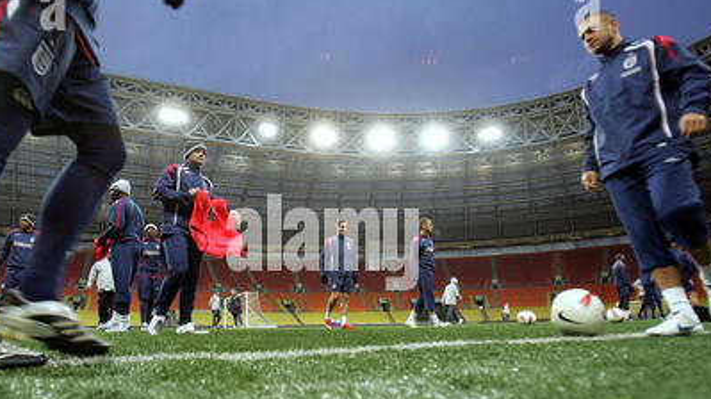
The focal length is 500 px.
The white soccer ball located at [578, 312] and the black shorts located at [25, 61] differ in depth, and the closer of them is the black shorts.
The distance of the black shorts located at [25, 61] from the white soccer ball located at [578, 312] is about 2.1 m.
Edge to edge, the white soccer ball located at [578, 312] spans 0.2 m.
